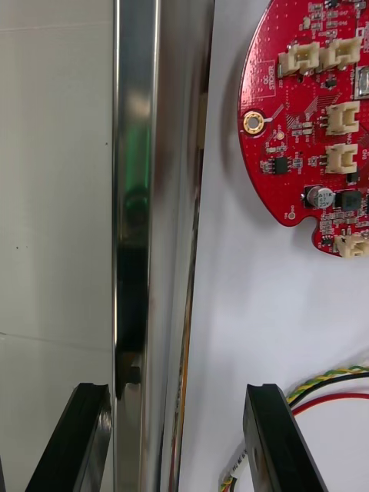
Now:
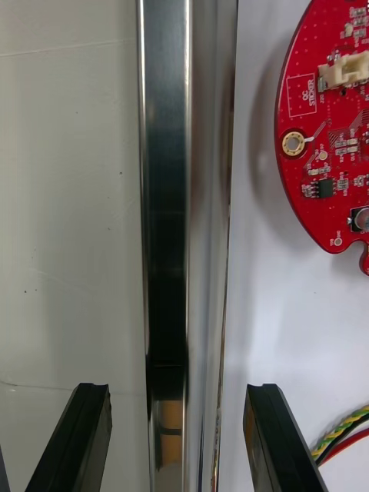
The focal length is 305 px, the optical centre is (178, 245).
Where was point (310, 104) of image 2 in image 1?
[270, 88]
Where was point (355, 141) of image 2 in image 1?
[310, 124]
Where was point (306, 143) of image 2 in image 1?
[265, 123]
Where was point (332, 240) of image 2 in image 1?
[286, 214]
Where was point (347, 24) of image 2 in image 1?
[305, 18]
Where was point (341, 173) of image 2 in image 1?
[296, 153]
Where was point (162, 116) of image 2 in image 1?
[132, 88]
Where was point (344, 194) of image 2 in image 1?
[299, 173]
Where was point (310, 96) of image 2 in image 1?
[270, 81]
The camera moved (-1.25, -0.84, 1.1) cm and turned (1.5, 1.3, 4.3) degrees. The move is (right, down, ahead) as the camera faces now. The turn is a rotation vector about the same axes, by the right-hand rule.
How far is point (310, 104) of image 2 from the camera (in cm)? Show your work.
Same point in image 1: (270, 88)
Lens distortion: small
Without the rotation = (270, 88) rotated by (-1.5, -1.3, -4.3) degrees = (250, 93)
Parallax in x = 250 - 310 = -60 px
Pixels from centre = 250 - 178 = 72 px
Depth = (focal length * move right - pixels from centre * move ahead) / parallax = (305 * (-1.25) - 72 * 1.1) / (-60) = (-381.25 - 79.2) / (-60) = -460.45 / (-60) = 7.7 cm
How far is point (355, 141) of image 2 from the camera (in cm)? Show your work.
Same point in image 1: (310, 124)
Lens distortion: small
Without the rotation = (310, 124) rotated by (-1.5, -1.3, -4.3) degrees = (292, 125)
Parallax in x = 292 - 355 = -63 px
Pixels from centre = 292 - 178 = 114 px
Depth = (focal length * move right - pixels from centre * move ahead) / parallax = (305 * (-1.25) - 114 * 1.1) / (-63) = (-381.25 - 125.4) / (-63) = -506.65 / (-63) = 8.0 cm
